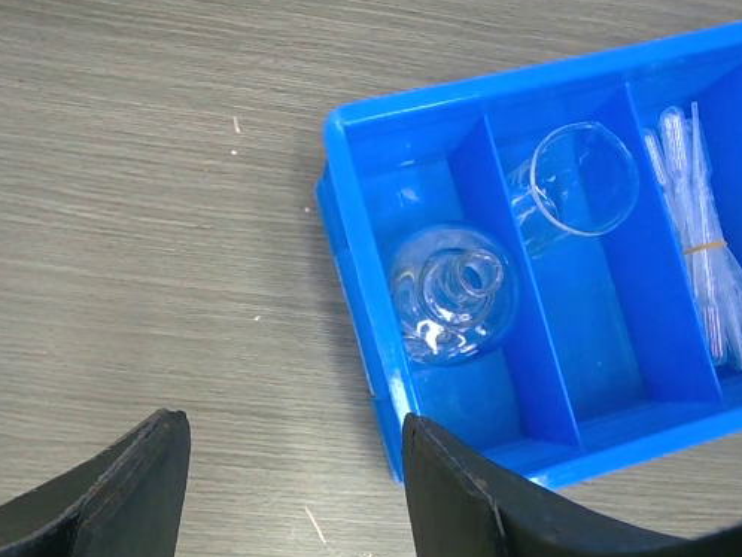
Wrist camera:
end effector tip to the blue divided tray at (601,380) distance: 0.281 meters
